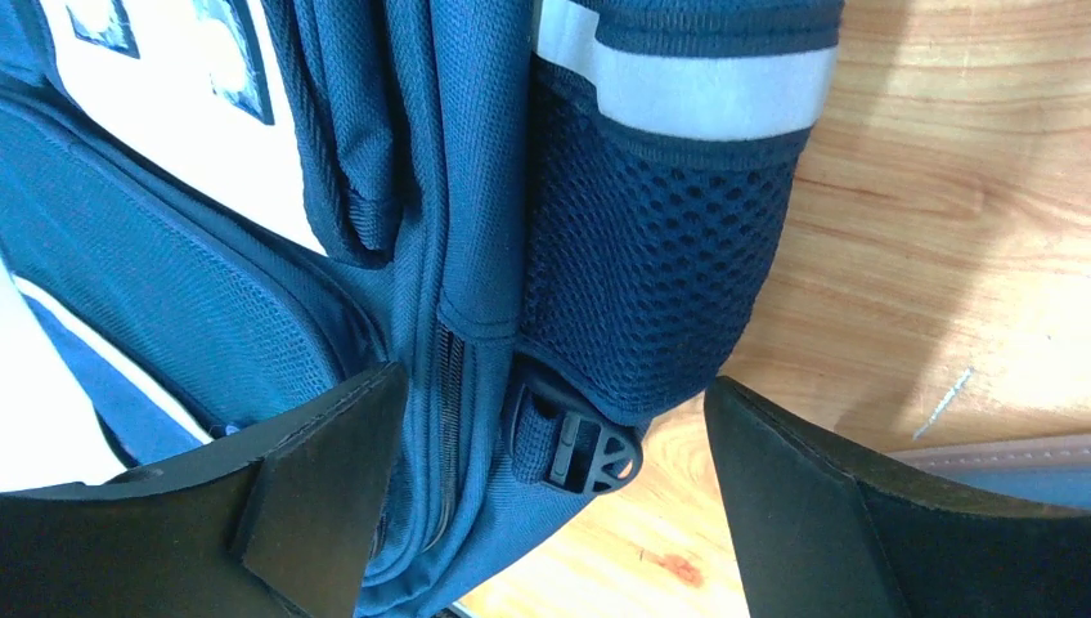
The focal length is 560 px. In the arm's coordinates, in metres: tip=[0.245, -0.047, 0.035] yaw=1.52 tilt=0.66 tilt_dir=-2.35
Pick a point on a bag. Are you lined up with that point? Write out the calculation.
Bag: pixel (452, 187)
Where the gripper would land, going straight down: (552, 383)
Error right in the picture ~ -0.009 m
Error up in the picture ~ 0.057 m
Picture right, in the arm's axes = (cos(yaw), sin(yaw)) = (cos(1.52), sin(1.52)) = (0.051, 0.999)
Picture up, in the arm's axes = (-sin(yaw), cos(yaw)) = (-0.999, 0.051)
Move = error right * picture right + error up * picture up = -0.009 * (0.051, 0.999) + 0.057 * (-0.999, 0.051) = (-0.057, -0.006) m
Target = tip + move = (0.245, -0.047) + (-0.057, -0.006) = (0.188, -0.053) m
Length of the move = sqrt((-0.057)**2 + (-0.006)**2) = 0.057 m
Lined up (within 0.02 m)? 0.057 >= 0.02, so no
